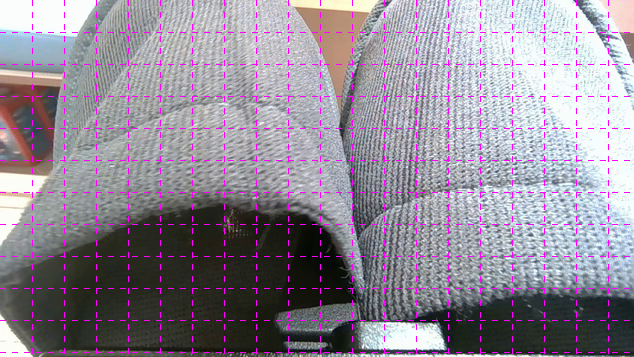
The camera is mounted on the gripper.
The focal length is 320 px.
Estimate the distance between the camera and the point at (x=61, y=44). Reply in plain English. 648 millimetres from the camera.
